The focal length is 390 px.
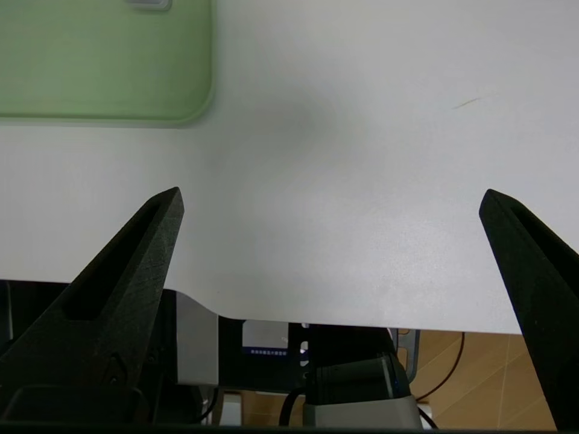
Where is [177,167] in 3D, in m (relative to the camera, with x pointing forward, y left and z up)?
(0.332, 0.095, 0.041)

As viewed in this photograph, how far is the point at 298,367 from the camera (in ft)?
1.52

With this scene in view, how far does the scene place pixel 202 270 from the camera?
343 mm

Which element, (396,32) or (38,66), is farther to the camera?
(38,66)

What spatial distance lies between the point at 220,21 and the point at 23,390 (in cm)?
30.7

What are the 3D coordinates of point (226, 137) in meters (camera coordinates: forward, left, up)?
(0.324, 0.052, 0.065)

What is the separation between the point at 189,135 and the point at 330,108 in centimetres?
11.9

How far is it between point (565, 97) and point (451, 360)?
989mm

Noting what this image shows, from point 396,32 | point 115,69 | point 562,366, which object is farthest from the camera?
point 115,69

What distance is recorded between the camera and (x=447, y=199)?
0.31m

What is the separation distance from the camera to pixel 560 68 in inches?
11.55

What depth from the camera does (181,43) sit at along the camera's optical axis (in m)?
0.32

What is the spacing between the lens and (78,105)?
0.33m

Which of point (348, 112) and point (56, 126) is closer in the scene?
point (348, 112)

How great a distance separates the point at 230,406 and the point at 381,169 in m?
1.02

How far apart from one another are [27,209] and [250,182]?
0.667 feet

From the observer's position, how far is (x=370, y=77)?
307 millimetres

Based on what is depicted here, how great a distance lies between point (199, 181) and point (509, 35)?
270 mm

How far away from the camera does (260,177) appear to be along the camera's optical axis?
1.071 feet

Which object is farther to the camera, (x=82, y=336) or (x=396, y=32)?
(x=396, y=32)

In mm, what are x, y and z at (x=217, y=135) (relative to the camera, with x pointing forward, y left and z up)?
(325, 59, 67)

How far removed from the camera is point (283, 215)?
329 millimetres

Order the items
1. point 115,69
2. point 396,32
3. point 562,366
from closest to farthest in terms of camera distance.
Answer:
point 562,366, point 396,32, point 115,69
